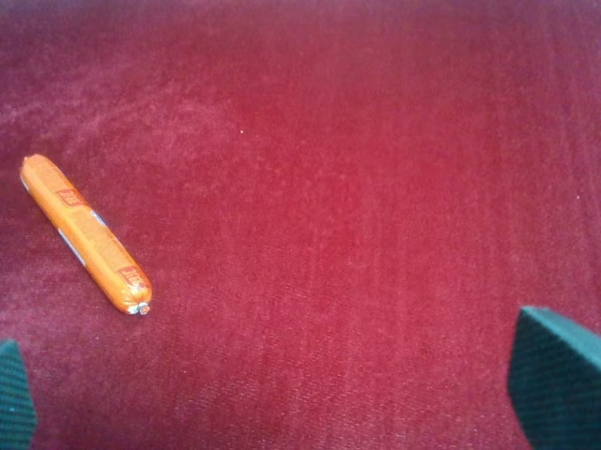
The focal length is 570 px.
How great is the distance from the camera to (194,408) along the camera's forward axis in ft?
1.222

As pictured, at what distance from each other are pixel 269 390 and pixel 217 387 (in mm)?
34

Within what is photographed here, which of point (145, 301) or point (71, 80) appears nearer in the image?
point (145, 301)

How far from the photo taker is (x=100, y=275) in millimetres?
400

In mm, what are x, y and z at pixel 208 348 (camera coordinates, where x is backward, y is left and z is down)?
(-394, 67, 76)

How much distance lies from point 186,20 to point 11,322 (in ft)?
1.109

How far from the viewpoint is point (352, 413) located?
0.365m

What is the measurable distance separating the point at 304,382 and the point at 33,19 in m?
0.479

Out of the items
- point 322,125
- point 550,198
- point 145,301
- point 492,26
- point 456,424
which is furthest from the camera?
point 492,26

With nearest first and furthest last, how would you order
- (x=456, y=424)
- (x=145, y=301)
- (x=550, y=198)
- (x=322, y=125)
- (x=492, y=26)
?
(x=456, y=424) → (x=145, y=301) → (x=550, y=198) → (x=322, y=125) → (x=492, y=26)

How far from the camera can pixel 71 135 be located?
506 millimetres

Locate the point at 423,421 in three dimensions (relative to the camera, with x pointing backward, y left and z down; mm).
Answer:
(-360, -73, 115)

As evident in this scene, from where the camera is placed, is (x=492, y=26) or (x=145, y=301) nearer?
(x=145, y=301)

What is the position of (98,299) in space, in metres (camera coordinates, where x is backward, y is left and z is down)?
(-0.418, 0.150, 0.045)

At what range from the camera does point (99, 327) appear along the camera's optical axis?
1.333 feet

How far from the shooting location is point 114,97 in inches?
20.76

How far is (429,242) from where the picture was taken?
0.429 metres

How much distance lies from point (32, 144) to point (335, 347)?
32.0cm

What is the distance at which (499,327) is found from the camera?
1.281 ft

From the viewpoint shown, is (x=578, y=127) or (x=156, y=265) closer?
(x=156, y=265)

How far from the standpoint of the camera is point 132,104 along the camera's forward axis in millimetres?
521

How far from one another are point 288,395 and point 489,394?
0.128 meters
